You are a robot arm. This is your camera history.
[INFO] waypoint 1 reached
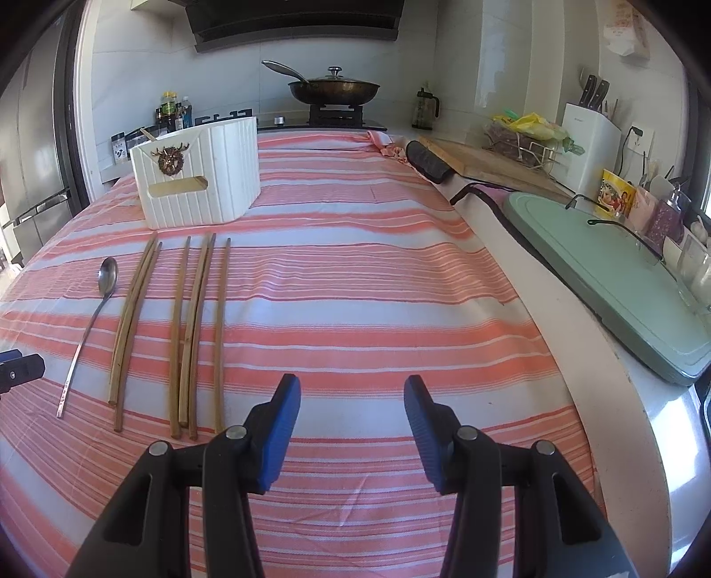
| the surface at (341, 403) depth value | 149 mm. |
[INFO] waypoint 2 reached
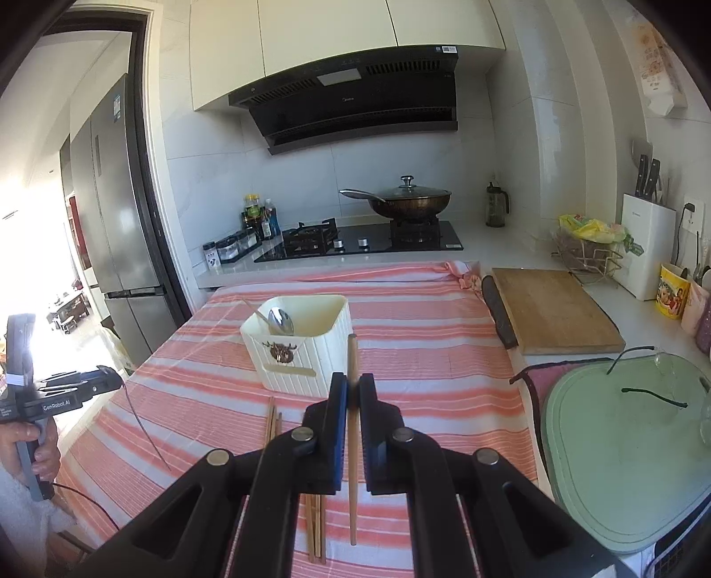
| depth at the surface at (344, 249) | 946 mm. |
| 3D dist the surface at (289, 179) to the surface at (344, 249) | 645 mm. |
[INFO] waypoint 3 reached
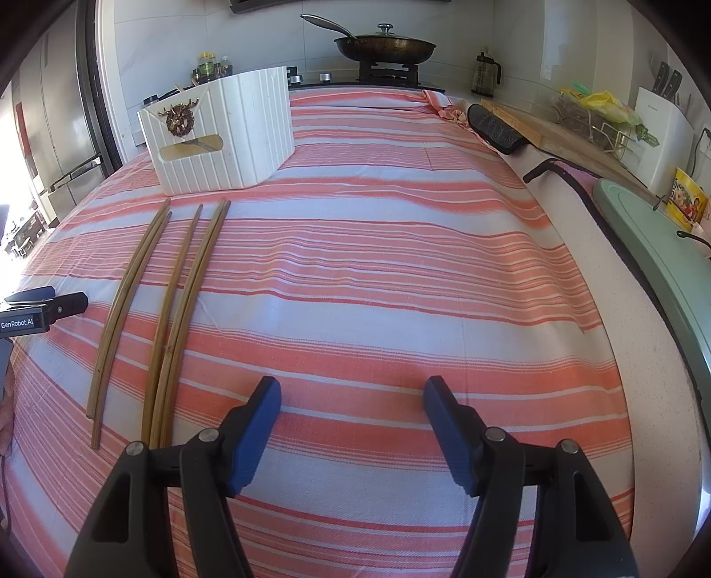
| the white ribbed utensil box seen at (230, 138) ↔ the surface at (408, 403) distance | 266 mm. |
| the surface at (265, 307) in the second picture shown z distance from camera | 490 mm. |
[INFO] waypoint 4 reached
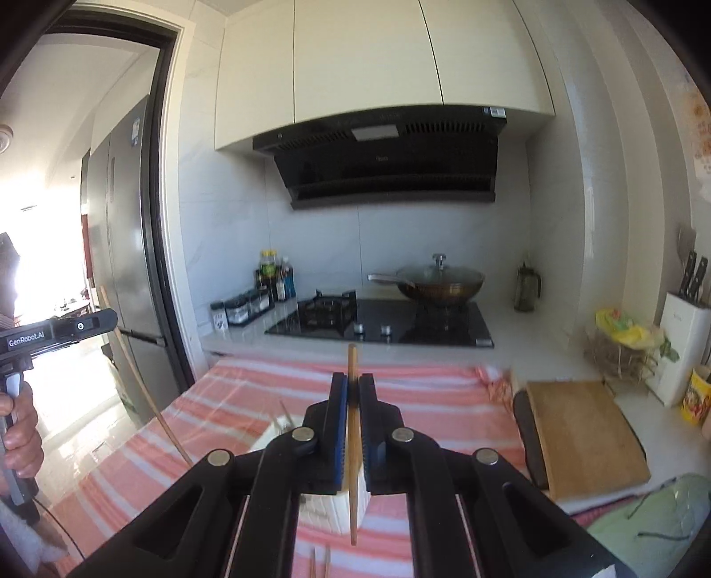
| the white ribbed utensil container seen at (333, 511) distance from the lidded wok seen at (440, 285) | 672 mm. |
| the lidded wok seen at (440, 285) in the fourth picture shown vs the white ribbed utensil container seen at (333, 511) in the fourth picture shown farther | The lidded wok. |
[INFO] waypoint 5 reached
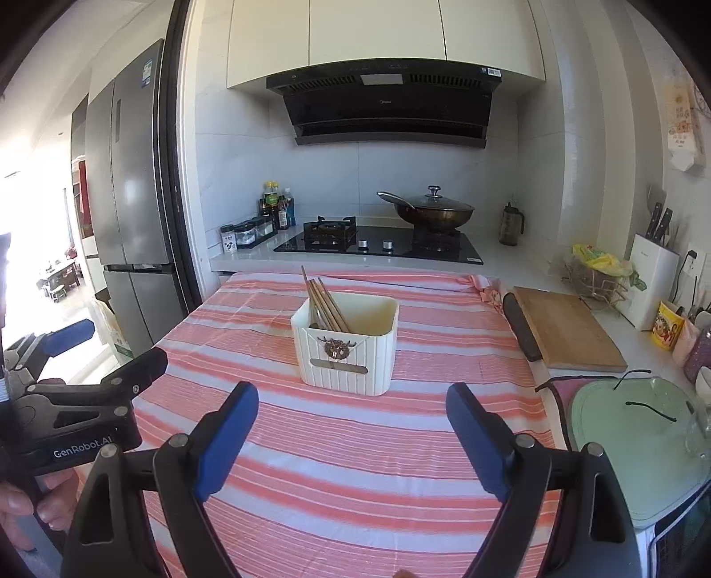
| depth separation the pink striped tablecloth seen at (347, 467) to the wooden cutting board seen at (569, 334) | 104 mm. |
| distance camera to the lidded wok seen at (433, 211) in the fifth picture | 868 mm. |
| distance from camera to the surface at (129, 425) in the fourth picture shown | 1380 mm. |
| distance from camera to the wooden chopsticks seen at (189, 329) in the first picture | 177 mm. |
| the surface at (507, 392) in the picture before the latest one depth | 563 mm. |
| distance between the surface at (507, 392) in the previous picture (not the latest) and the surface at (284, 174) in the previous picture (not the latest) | 1129 mm. |
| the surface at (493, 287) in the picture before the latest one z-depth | 1102 mm. |
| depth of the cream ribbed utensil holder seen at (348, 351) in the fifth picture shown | 406 mm. |
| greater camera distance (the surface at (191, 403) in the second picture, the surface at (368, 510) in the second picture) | The surface at (191, 403) in the second picture. |
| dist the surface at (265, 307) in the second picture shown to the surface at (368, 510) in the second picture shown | 379 mm. |
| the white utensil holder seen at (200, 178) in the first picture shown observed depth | 261 mm. |
